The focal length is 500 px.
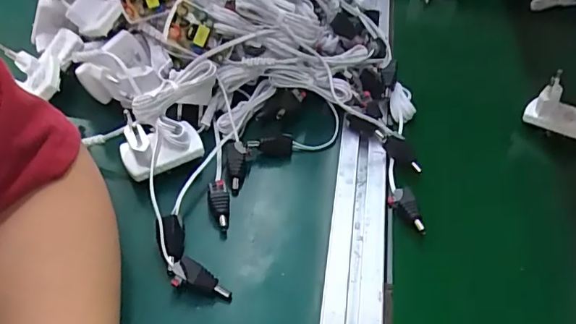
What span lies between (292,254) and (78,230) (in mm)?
141

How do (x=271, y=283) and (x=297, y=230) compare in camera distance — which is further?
(x=297, y=230)

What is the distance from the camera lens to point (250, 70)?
0.43 metres

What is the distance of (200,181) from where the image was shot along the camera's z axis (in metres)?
0.40

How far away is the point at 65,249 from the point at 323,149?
222mm

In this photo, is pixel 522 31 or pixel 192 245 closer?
pixel 192 245

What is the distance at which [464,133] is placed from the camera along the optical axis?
820 mm

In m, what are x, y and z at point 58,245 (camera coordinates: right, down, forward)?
(-0.130, 0.047, 0.282)

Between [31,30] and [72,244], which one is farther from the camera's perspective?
[31,30]

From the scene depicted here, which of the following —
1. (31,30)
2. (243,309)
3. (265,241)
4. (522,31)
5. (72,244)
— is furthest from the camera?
(522,31)

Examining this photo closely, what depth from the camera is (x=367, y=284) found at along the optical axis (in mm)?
334

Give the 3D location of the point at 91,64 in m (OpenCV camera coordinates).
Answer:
(-0.163, -0.081, 0.412)

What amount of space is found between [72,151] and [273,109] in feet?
0.60

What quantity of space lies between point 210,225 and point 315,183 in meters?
0.09

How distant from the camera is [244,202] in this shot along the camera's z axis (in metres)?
0.39

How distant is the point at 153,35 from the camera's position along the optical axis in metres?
0.44

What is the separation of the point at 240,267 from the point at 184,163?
0.10m

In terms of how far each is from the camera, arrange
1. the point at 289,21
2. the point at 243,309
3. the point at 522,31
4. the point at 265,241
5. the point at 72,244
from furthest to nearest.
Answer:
the point at 522,31
the point at 289,21
the point at 265,241
the point at 243,309
the point at 72,244

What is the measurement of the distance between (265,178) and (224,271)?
3.82 inches

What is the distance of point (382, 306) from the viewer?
1.063ft

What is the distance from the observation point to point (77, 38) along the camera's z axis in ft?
1.50

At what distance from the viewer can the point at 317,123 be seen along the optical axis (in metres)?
0.44

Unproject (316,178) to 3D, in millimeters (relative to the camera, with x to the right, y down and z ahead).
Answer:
(23, 13, 407)
